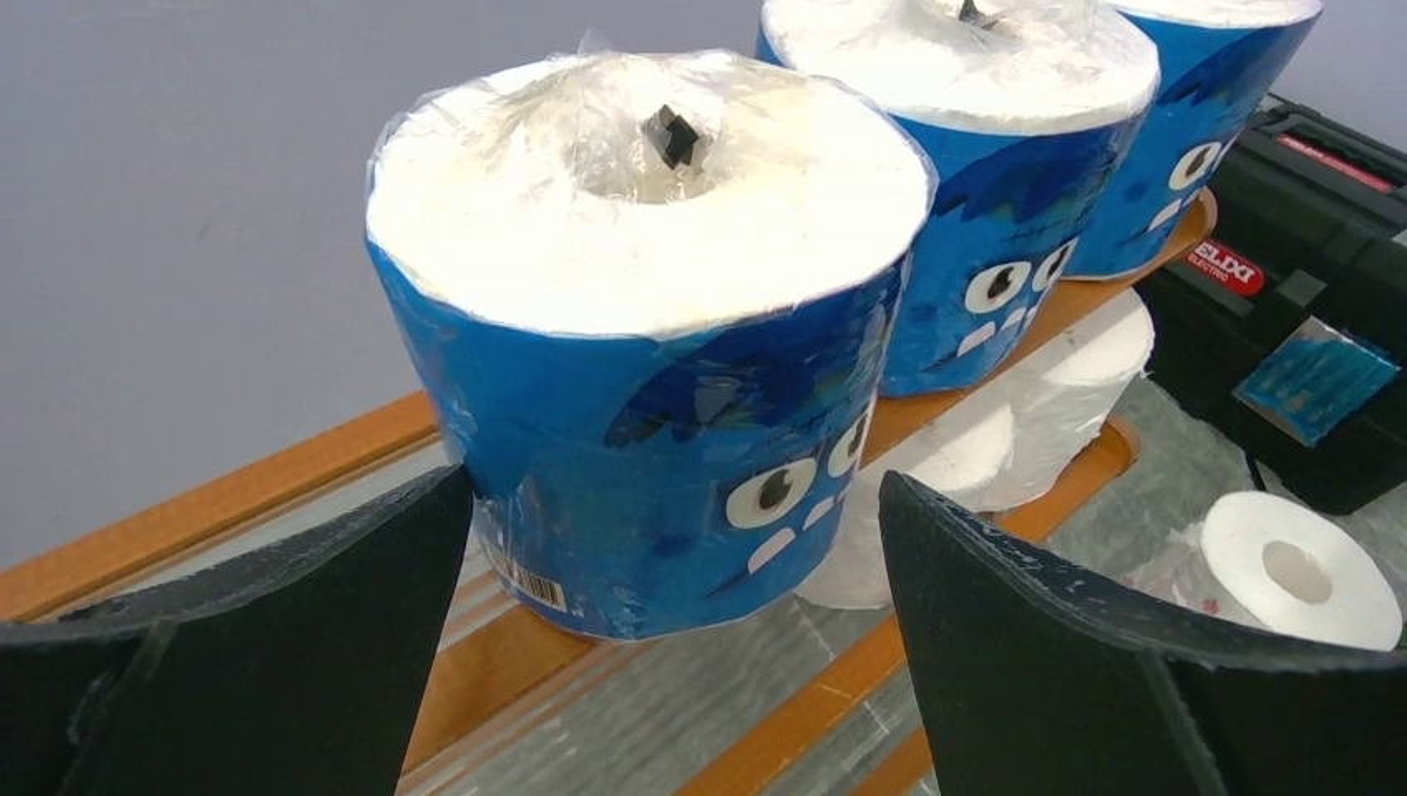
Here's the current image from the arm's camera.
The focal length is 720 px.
required jaw opening for the blue-wrapped roll at <647, 214> (mm): 96
the blue cartoon wrapper at <1228, 42> observed depth (mm): 217
